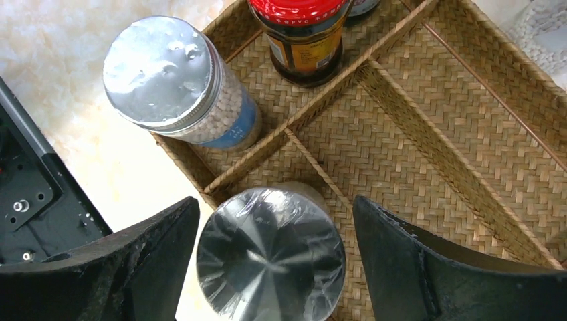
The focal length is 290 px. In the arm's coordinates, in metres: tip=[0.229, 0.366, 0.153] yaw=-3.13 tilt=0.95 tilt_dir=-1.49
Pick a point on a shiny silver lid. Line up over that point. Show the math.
Shiny silver lid: pixel (271, 257)
Going straight down, the gripper lands at: (276, 202)
Error right in the picture ≈ 0.001 m
Error up in the picture ≈ -0.023 m
Picture right, in the arm's axes = (cos(yaw), sin(yaw)) = (cos(-3.13), sin(-3.13)) = (-1.000, -0.012)
Picture up, in the arm's axes = (-sin(yaw), cos(yaw)) = (0.012, -1.000)
Move = error right × picture right + error up × picture up = 0.001 × (-1.000, -0.012) + (-0.023) × (0.012, -1.000) = (-0.001, 0.023) m
Goal = tip + move = (0.229, 0.366) + (-0.001, 0.023) = (0.228, 0.389) m
Length of the move = √((-0.001)² + 0.023²) = 0.023 m
Lined up before the move (within 0.02 m)? 0.023 ≥ 0.02, so no
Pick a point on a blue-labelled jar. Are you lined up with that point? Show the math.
Blue-labelled jar: pixel (168, 73)
Going straight down, the gripper lands at: (276, 202)
Error right in the picture ≈ -0.051 m
Error up in the picture ≈ 0.063 m
Picture right, in the arm's axes = (cos(yaw), sin(yaw)) = (cos(-3.13), sin(-3.13)) = (-1.000, -0.012)
Picture up, in the arm's axes = (-sin(yaw), cos(yaw)) = (0.012, -1.000)
Move = error right × picture right + error up × picture up = -0.051 × (-1.000, -0.012) + 0.063 × (0.012, -1.000) = (0.052, -0.062) m
Goal = tip + move = (0.229, 0.366) + (0.052, -0.062) = (0.281, 0.304) m
Length of the move = √(0.052² + (-0.062)²) = 0.081 m
Lined up (within 0.02 m)? 0.081 ≥ 0.02, so no
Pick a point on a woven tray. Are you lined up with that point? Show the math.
Woven tray: pixel (428, 134)
Going straight down, the gripper lands at: (276, 202)
Error right in the picture ≈ 0.114 m
Error up in the picture ≈ 0.051 m
Picture right, in the arm's axes = (cos(yaw), sin(yaw)) = (cos(-3.13), sin(-3.13)) = (-1.000, -0.012)
Picture up, in the arm's axes = (-sin(yaw), cos(yaw)) = (0.012, -1.000)
Move = error right × picture right + error up × picture up = 0.114 × (-1.000, -0.012) + 0.051 × (0.012, -1.000) = (-0.113, -0.052) m
Goal = tip + move = (0.229, 0.366) + (-0.113, -0.052) = (0.116, 0.314) m
Length of the move = √((-0.113)² + (-0.052)²) = 0.124 m
Lined up (within 0.02 m)? 0.124 ≥ 0.02, so no
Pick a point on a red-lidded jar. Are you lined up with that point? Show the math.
Red-lidded jar: pixel (304, 27)
Going straight down, the gripper lands at: (276, 202)
Error right in the picture ≈ 0.015 m
Error up in the picture ≈ 0.097 m
Picture right, in the arm's axes = (cos(yaw), sin(yaw)) = (cos(-3.13), sin(-3.13)) = (-1.000, -0.012)
Picture up, in the arm's axes = (-sin(yaw), cos(yaw)) = (0.012, -1.000)
Move = error right × picture right + error up × picture up = 0.015 × (-1.000, -0.012) + 0.097 × (0.012, -1.000) = (-0.014, -0.097) m
Goal = tip + move = (0.229, 0.366) + (-0.014, -0.097) = (0.215, 0.269) m
Length of the move = √((-0.014)² + (-0.097)²) = 0.098 m
Lined up (within 0.02 m)? 0.098 ≥ 0.02, so no
